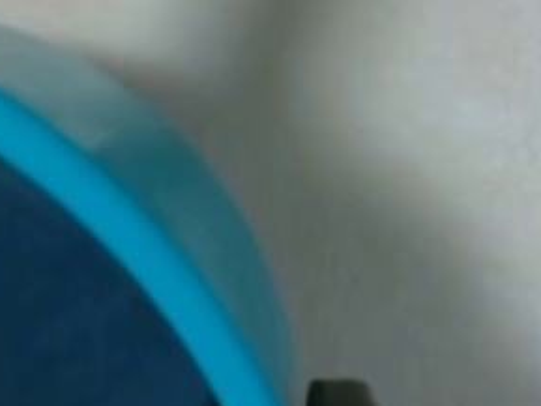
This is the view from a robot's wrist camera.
If I'm looking through this camera, how far away is the point at (442, 362)?
1. 184mm
2. 89mm
1.

What is the distance between the camera and the point at (322, 131)?
1. 115mm
2. 180mm
2.

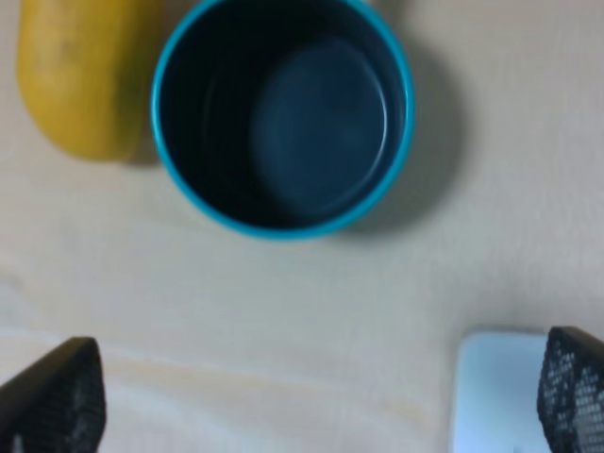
If I'm looking through this camera, how far away is the point at (528, 277)?
1. 68mm
2. 299mm
3. 143mm
2.

What is the distance between the camera and the point at (387, 309)?
1. 307mm
2. 210mm
1.

